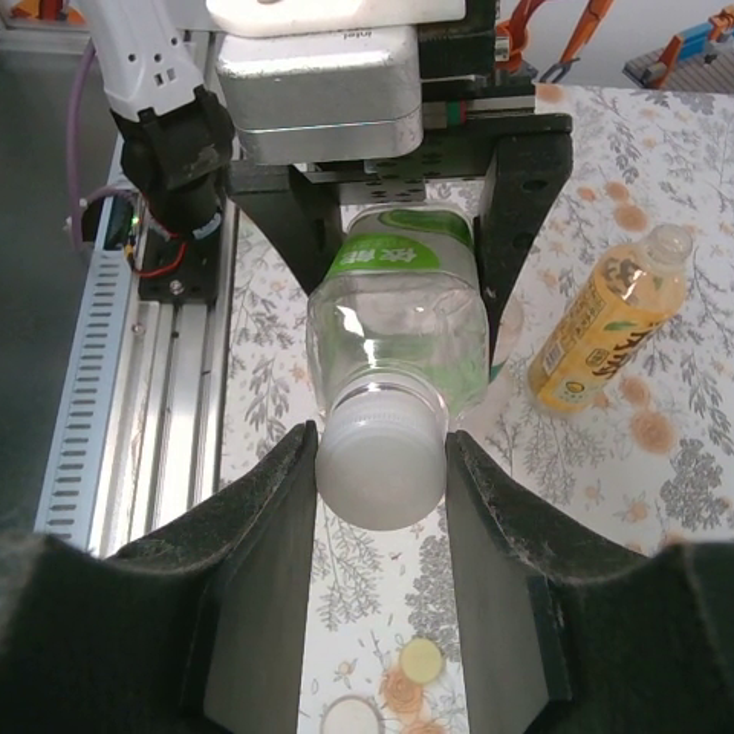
Disregarding distance from the camera, which is smaller: the bottle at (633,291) or the pale yellow cap at (422,661)?
pale yellow cap
The bottle doesn't move. Which direction in the frame, up or down, does the white cap at (381,447) have to travel to reach it?
up
For the bottle to end up at the white cap at (381,447), does it shift right or left?
left
is the pale yellow cap at (422,661) left or right of the bottle in this picture?
left
With respect to the image's vertical axis, is the pale yellow cap at (422,661) displaced down or up from the bottle?
down
Does the pale yellow cap at (422,661) have to move farther from or closer to the camera to get to the white cap at (381,447)?
closer
